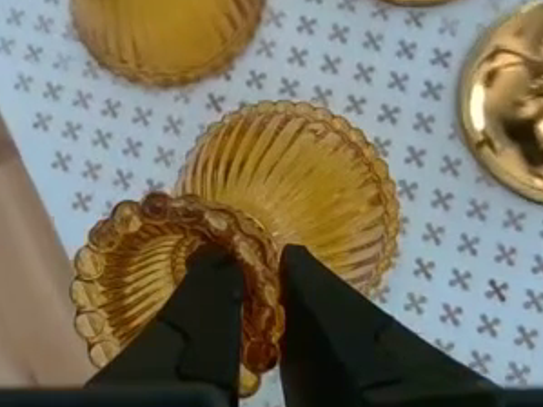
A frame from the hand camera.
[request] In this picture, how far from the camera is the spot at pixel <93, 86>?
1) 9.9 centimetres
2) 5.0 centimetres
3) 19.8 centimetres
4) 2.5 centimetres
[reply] 3)
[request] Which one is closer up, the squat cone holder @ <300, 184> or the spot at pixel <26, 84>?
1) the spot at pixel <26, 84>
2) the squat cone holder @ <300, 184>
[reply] 2)
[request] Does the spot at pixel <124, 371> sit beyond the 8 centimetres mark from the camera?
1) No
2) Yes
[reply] 1)
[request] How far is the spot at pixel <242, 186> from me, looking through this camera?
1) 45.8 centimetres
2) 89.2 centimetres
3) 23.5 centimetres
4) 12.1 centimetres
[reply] 4)
